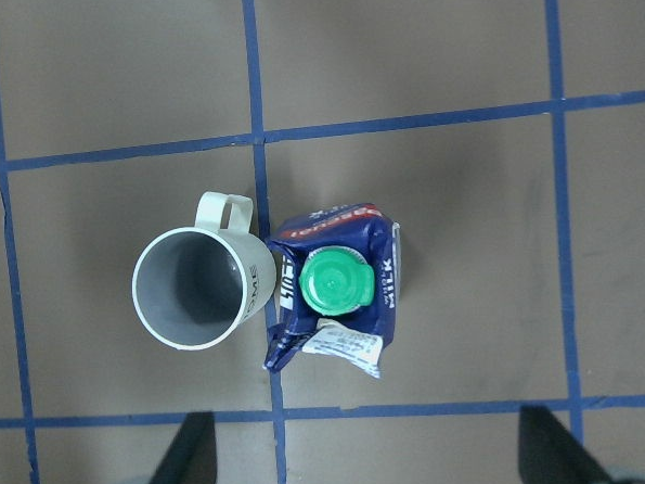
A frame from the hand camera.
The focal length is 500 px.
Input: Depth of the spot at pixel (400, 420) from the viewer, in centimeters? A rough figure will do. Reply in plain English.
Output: Measured from the camera, the spot at pixel (400, 420) is 42 centimeters away.
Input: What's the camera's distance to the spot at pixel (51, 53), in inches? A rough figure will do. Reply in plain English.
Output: The estimated depth of the spot at pixel (51, 53) from the camera is 18 inches.
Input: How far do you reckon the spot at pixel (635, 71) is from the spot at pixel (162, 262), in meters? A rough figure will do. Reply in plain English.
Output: A string stretched from the spot at pixel (635, 71) to the spot at pixel (162, 262) would measure 0.39 meters.
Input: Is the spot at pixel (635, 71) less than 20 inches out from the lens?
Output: Yes
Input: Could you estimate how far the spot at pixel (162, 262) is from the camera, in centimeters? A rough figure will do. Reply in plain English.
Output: Looking through the camera, the spot at pixel (162, 262) is about 37 centimeters away.
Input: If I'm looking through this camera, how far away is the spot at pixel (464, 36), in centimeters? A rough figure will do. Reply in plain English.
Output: In this image, the depth of the spot at pixel (464, 36) is roughly 40 centimeters.
